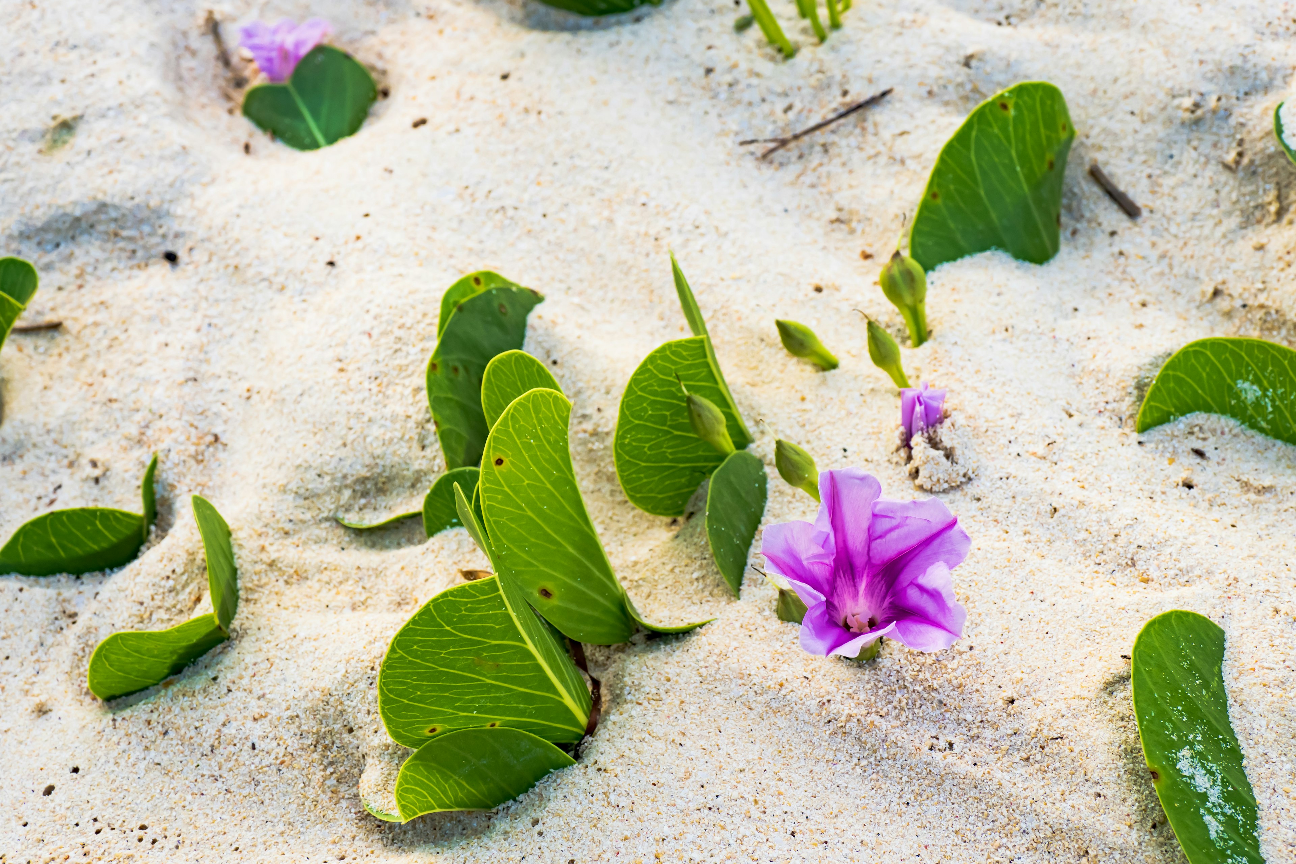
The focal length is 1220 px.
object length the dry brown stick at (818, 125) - 6 centimeters
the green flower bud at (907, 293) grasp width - 1 centimeter
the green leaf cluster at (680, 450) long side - 9 centimeters
